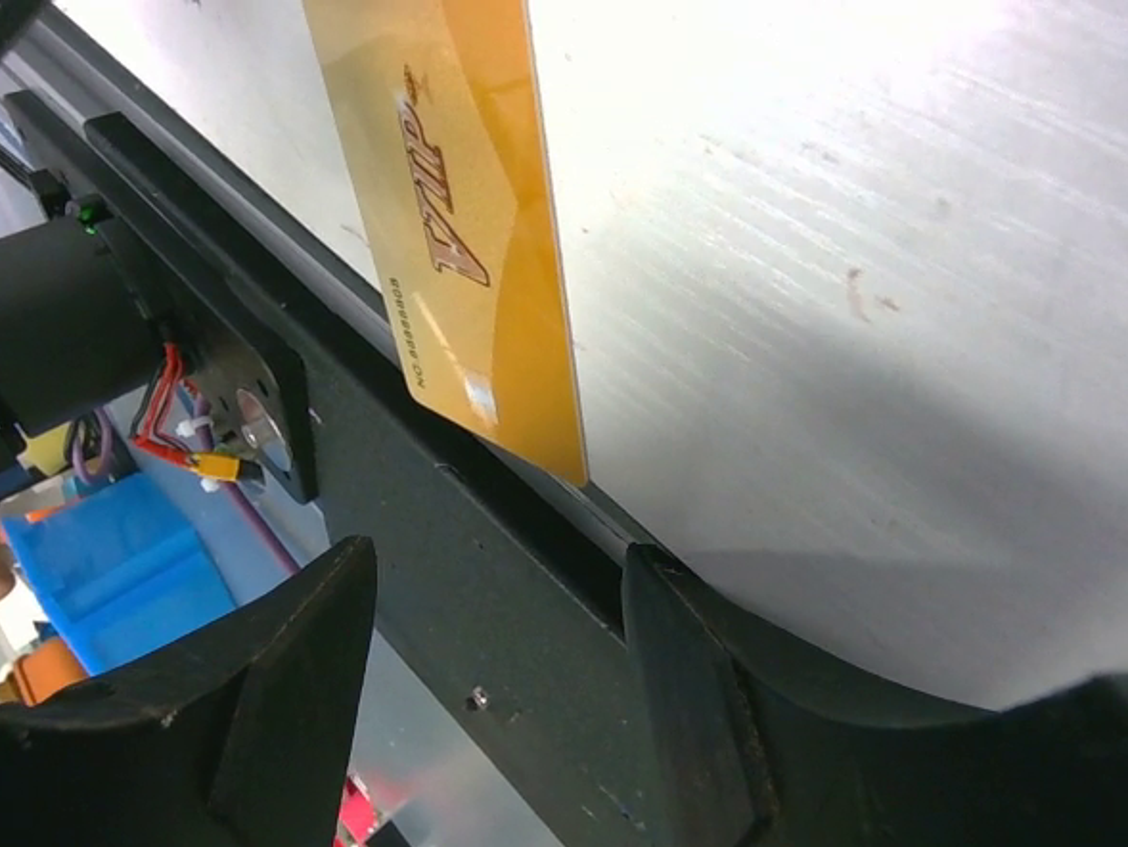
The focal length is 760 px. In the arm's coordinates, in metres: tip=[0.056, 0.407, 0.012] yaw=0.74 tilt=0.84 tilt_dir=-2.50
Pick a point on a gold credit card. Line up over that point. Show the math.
Gold credit card: at (431, 87)
Where the gripper would land: (568, 503)
Offset right in the image: about -0.026 m
Offset up in the image: about 0.079 m
Image right, in the arm's axes = (cos(yaw), sin(yaw)) = (cos(0.74), sin(0.74)) = (0.738, 0.674)
Image up, in the arm's axes = (-sin(yaw), cos(yaw)) = (-0.674, 0.738)
Move = offset right * image right + offset up * image up = -0.026 * (0.738, 0.674) + 0.079 * (-0.674, 0.738) = (-0.072, 0.041) m
Goal = tip + move = (0.056, 0.407) + (-0.072, 0.041) = (-0.016, 0.448) m
Length of the move = sqrt((-0.072)^2 + 0.041^2) = 0.083 m
Lined up before moving (within 0.02 m)? 0.083 >= 0.02, so no
